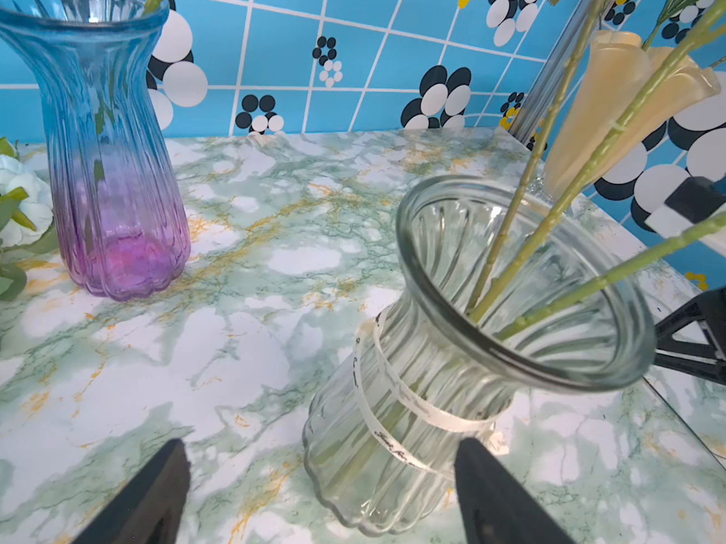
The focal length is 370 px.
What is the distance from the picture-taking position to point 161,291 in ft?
1.087

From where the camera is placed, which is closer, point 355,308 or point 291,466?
point 291,466

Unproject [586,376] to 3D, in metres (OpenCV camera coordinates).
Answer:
(0.070, 0.031, 0.131)

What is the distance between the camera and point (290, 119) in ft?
1.838

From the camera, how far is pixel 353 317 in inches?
15.05

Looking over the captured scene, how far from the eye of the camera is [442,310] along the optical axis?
12.9 cm

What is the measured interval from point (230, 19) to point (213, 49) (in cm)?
4.0

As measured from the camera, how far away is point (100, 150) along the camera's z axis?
231 mm

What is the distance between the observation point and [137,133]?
24.3 centimetres

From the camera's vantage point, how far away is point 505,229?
0.185 metres

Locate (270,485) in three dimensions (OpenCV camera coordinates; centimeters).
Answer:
(-6.7, 14.2, 26.6)

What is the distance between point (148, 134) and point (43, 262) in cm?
17.8

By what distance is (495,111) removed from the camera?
0.780m

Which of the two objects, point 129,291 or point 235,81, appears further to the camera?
point 235,81

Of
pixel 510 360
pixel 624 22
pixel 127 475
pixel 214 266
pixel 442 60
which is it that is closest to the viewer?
pixel 510 360

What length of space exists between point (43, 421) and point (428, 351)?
0.897 ft

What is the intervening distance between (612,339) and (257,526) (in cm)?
23.3

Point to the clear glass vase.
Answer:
(484,350)
